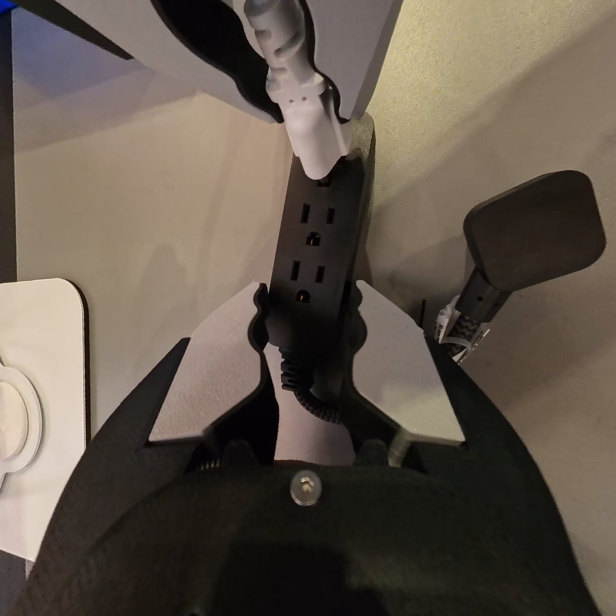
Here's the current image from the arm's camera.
<question>In this picture, how far from the camera is pixel [115, 249] (cm)?</question>
<answer>19.3 centimeters.</answer>
<question>Estimate depth: pixel [331, 293]. (Unit: cm)</question>
<answer>12.4 centimeters.</answer>
<question>How far is pixel [245, 249] from where the picture was taken (cm)?</question>
<answer>16.4 centimeters.</answer>
<question>Does the camera see pixel [132, 124] at a greater distance than pixel [534, 454]?</question>
<answer>Yes.</answer>
<question>Which is closer to the camera if you compare pixel [123, 164] and pixel [388, 235]?</question>
<answer>Pixel [388, 235].</answer>
